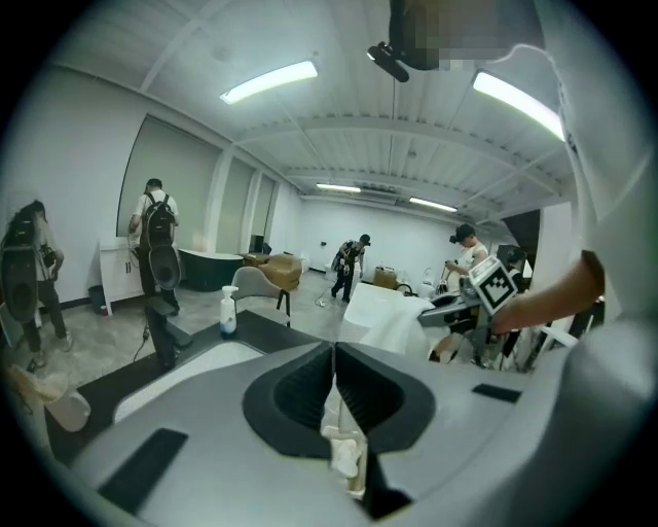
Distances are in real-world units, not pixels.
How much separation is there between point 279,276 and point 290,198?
2.843 m

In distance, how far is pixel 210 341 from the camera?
0.419 meters

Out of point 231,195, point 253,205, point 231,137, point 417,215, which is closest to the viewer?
point 231,137

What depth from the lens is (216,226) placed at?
8.344 feet

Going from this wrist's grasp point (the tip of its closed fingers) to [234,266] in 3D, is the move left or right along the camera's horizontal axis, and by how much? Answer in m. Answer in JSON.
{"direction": "left", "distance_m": 1.794}

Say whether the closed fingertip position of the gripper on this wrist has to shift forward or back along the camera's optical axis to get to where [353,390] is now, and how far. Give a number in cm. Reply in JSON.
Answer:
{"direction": "back", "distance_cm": 2.8}

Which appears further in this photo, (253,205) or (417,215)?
(417,215)

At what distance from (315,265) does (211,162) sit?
3.774m

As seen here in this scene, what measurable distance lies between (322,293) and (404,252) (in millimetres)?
2769

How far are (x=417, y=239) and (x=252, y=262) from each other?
4.415 meters

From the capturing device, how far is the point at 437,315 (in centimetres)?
24.2

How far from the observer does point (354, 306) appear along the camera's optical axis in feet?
4.914

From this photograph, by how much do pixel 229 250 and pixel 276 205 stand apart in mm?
1740

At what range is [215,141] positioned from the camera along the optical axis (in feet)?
6.432

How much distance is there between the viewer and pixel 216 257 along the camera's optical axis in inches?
87.94

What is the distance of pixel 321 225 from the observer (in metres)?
4.720

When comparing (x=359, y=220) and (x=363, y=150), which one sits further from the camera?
(x=359, y=220)

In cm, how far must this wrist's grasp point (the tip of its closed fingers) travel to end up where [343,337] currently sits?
122.0

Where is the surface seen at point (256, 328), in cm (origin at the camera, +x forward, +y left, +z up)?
(56.7, 30.1, -26.1)

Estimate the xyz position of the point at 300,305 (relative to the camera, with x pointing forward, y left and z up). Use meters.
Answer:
(2.533, 0.508, -0.686)

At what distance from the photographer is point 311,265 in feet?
16.152

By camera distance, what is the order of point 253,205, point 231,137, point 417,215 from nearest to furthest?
point 231,137
point 253,205
point 417,215

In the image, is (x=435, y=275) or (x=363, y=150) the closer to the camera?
(x=363, y=150)

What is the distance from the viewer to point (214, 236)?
8.332 feet

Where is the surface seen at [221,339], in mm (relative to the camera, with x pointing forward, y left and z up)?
(451, 387, -265)

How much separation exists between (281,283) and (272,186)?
2.890m

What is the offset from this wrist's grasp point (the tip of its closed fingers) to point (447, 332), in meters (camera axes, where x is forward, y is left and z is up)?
(0.136, -0.219, -0.080)
